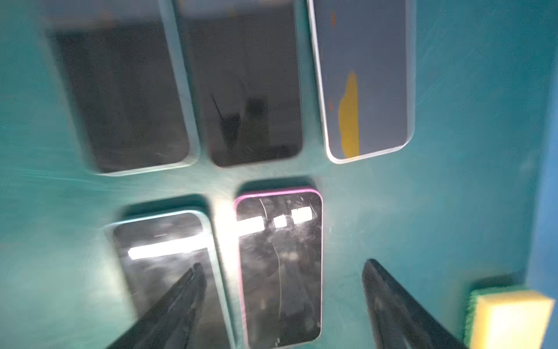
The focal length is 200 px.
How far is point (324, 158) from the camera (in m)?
0.16
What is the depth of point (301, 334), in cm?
19.0
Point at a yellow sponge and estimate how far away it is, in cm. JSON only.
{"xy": [510, 320], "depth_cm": 19.8}
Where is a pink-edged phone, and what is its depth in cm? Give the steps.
Pixel: (279, 230)
Endpoints: (240, 266), (322, 262)
Size in pixels = √((322 − 240)² + (266 − 262)²) = 82 px
True size ≈ 7.3 cm
Distance from the camera = focal length × true size / size in pixels = 200 × 7.3 / 82 = 17.8 cm
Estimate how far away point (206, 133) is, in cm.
13.8
